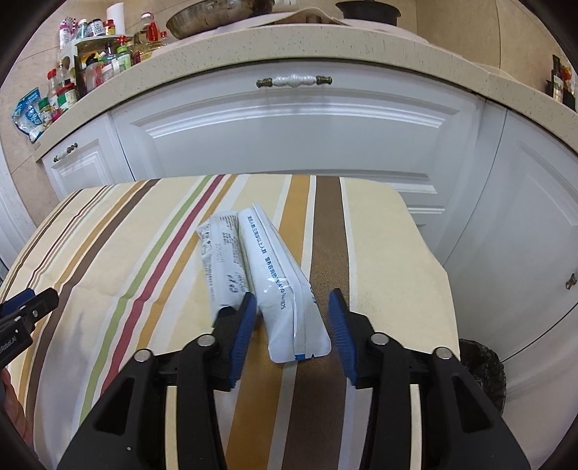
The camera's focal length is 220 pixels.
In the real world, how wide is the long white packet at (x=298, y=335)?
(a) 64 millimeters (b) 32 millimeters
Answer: b
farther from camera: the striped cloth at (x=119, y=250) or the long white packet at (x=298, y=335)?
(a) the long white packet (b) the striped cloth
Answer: b
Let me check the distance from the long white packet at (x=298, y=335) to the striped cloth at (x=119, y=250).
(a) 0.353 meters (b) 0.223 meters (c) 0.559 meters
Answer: b
